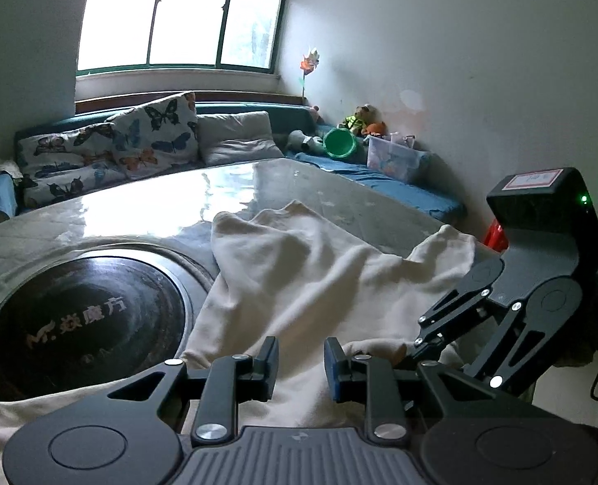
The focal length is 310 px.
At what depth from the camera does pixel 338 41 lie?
2315 mm

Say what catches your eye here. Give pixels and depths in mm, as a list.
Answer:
- dark round hotplate (81, 322): 233 mm
- round stone table (134, 211): 438 mm
- cream sweatshirt (308, 276): 317 mm

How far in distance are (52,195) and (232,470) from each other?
1659 mm

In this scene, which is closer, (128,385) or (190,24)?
(128,385)

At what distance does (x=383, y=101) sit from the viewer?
2.203m

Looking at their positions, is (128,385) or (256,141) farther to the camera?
(256,141)

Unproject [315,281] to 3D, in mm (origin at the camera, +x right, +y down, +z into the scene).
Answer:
(16, 39, 310)

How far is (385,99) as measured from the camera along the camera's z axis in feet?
7.173

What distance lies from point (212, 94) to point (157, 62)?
26.86 inches

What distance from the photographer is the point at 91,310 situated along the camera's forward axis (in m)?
0.248

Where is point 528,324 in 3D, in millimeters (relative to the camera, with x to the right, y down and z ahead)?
(126, 42, 129)

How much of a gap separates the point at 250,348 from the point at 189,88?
2.782 metres

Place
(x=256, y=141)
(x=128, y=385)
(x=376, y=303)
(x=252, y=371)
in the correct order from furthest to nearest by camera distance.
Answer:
(x=256, y=141) → (x=376, y=303) → (x=252, y=371) → (x=128, y=385)

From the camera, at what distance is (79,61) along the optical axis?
1.684 meters

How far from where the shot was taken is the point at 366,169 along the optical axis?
213.5 cm

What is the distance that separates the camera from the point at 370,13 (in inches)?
78.35

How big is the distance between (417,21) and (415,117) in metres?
0.811

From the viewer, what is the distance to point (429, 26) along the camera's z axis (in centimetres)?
168.9
